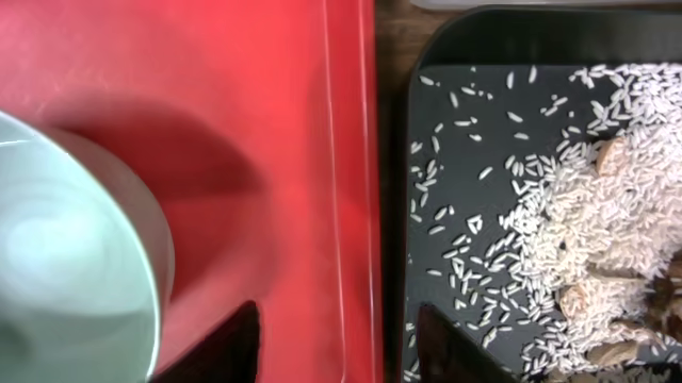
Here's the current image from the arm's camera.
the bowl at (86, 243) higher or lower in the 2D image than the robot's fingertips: higher
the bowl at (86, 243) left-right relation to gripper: left
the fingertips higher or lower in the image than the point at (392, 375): higher
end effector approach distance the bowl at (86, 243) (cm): 4
